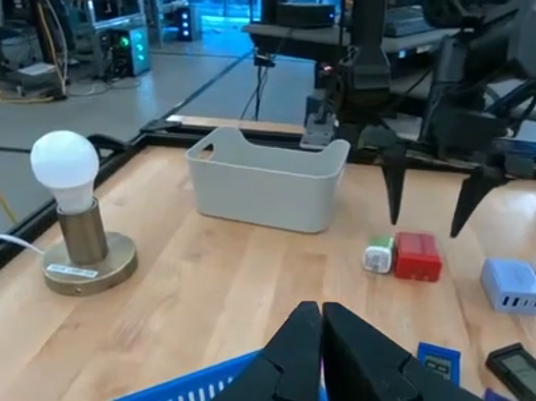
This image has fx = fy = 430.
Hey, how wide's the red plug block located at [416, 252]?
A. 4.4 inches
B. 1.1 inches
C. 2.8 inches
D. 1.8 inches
D.
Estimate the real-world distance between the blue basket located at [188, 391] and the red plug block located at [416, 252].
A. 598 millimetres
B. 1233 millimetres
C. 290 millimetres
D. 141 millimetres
C.
